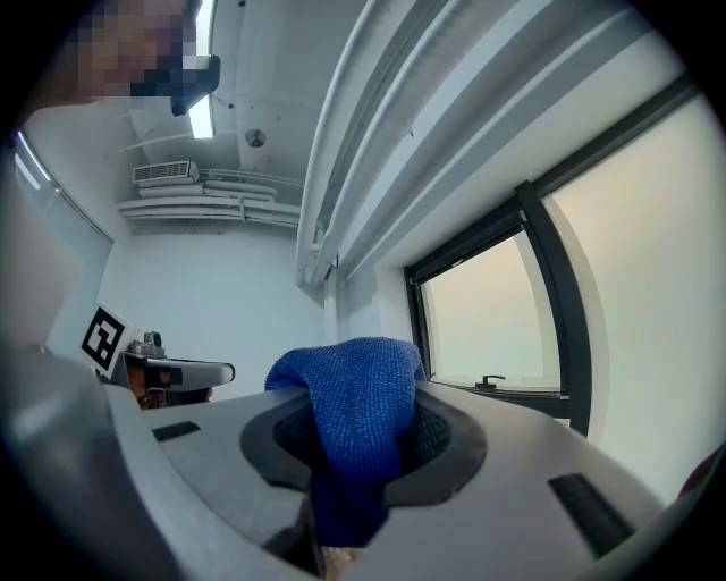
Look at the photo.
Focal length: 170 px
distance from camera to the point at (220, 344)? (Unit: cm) approximately 143.7 centimeters
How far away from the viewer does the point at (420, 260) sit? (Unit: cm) approximately 120.8 centimeters
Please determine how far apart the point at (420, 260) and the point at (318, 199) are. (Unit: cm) approximately 79.7 centimeters
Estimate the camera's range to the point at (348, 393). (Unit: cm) approximately 7.4 centimeters
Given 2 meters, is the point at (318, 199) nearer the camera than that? yes
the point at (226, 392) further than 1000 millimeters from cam yes
